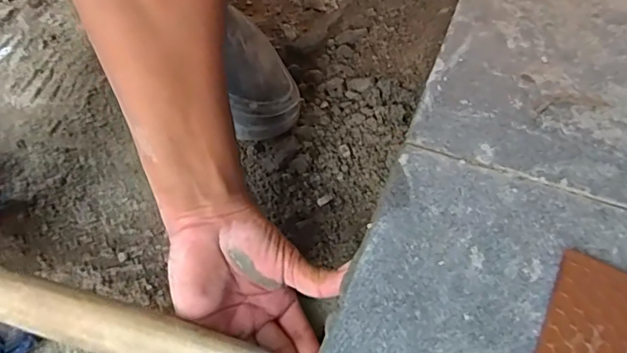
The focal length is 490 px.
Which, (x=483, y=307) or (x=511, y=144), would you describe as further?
(x=511, y=144)

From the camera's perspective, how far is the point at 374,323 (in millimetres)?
284

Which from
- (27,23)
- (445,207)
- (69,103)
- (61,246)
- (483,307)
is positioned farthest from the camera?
(27,23)

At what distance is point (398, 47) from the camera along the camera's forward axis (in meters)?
0.551

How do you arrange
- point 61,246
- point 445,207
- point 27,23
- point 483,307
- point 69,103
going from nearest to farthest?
point 483,307 < point 445,207 < point 61,246 < point 69,103 < point 27,23

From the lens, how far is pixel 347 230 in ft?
1.442

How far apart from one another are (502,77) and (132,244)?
31.9cm

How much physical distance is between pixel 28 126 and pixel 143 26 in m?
0.236

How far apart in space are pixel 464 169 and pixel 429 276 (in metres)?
0.084

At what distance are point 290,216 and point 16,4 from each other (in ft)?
1.280

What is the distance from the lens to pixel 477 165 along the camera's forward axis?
336 millimetres

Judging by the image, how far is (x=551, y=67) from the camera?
1.246 ft

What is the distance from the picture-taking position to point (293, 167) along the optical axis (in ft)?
1.492

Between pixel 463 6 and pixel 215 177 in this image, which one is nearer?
pixel 215 177

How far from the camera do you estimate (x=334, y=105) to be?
0.503 meters

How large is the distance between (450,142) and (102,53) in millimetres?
230

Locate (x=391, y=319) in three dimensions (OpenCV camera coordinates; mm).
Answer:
(46, 82, 284)

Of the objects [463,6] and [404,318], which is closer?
[404,318]

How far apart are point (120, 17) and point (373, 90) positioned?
27.2cm

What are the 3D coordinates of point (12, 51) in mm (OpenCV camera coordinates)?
(-290, -125, 525)

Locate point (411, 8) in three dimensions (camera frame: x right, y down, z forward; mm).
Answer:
(120, -206, 585)

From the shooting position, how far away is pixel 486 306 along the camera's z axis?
283mm

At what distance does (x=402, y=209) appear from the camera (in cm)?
32.0
